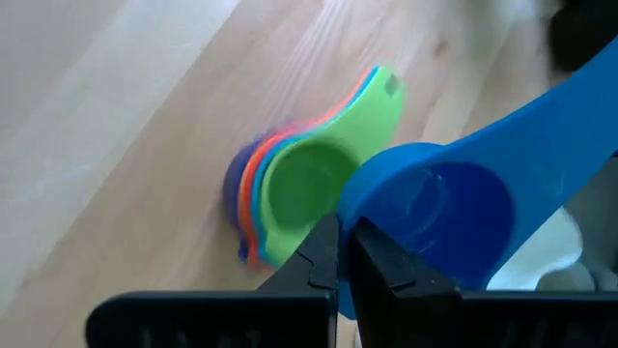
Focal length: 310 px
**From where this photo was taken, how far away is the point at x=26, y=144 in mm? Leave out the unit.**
159

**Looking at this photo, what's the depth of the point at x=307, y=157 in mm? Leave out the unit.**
188

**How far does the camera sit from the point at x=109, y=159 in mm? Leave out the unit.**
177

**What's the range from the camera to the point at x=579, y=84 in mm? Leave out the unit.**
95

